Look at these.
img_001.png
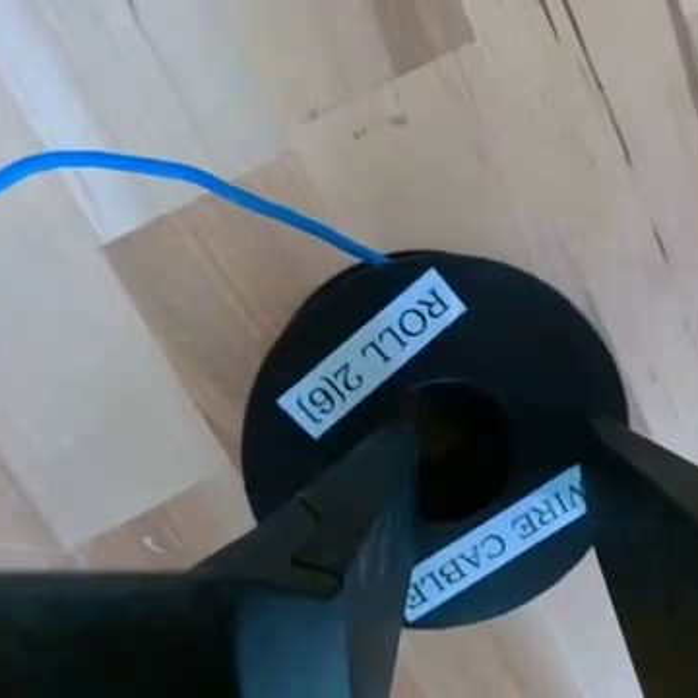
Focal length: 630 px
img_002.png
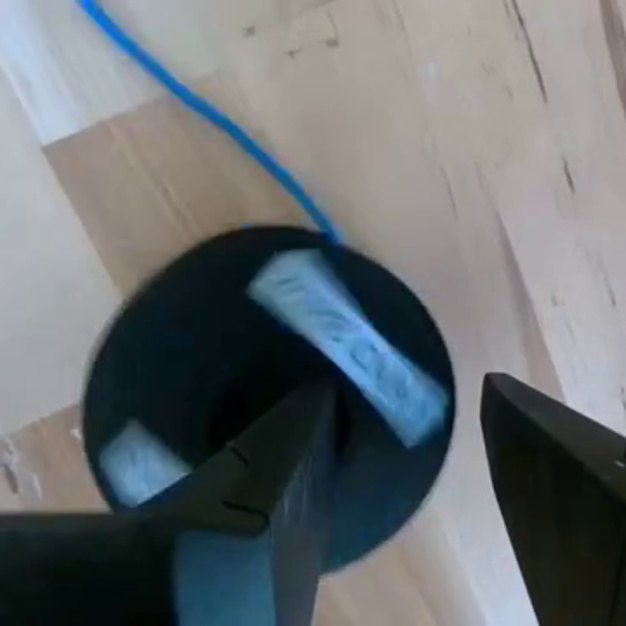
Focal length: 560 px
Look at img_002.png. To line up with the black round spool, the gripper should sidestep left.
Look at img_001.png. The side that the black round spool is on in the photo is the right.
